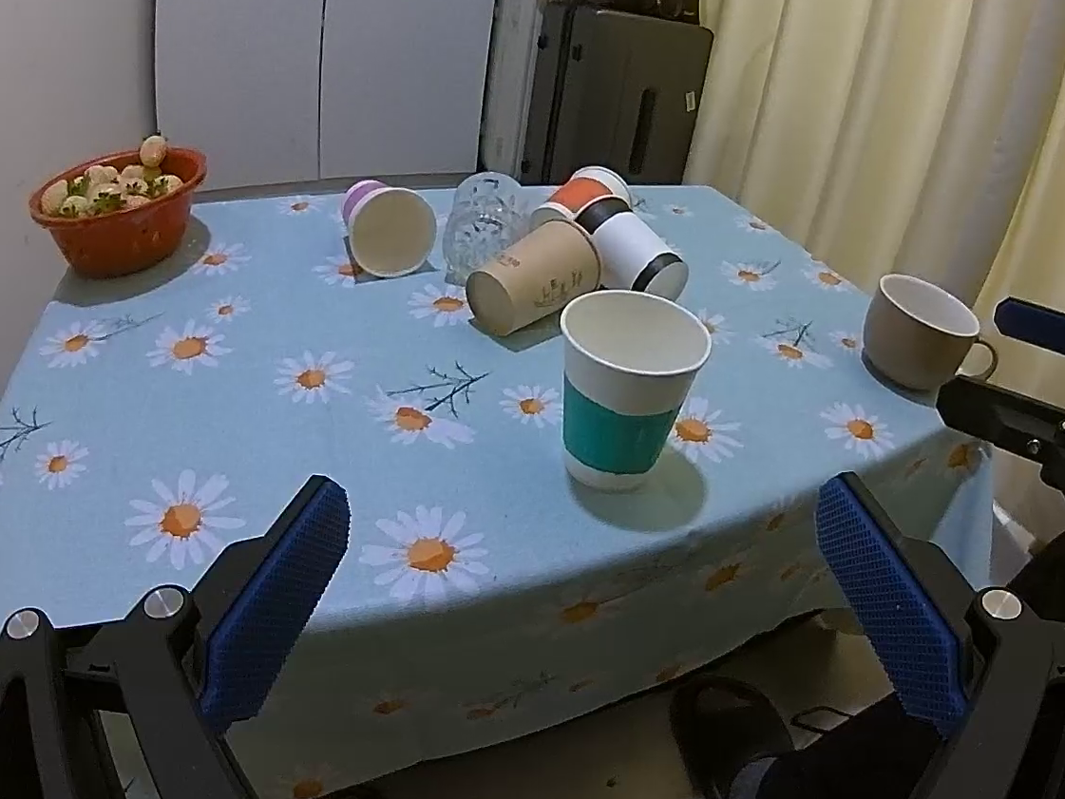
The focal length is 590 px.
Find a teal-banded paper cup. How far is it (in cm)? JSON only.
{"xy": [632, 387], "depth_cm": 26.6}
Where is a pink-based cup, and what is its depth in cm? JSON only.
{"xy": [389, 230], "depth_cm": 45.5}
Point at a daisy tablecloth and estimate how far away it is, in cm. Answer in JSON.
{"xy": [204, 396], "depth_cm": 31.1}
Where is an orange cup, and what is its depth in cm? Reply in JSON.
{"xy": [589, 192], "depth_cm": 54.1}
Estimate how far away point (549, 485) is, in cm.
31.0
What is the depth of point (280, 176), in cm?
154.6
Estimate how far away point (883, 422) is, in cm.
40.1
